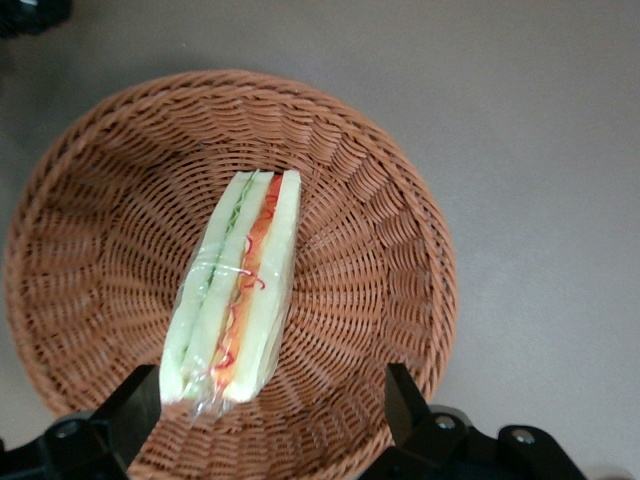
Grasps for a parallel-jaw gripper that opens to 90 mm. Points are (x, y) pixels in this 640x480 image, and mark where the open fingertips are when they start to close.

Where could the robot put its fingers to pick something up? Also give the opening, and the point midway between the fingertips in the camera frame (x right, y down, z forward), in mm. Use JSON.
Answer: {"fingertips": [[153, 316], [290, 346]], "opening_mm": 75, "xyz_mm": [-54, 46, 207]}

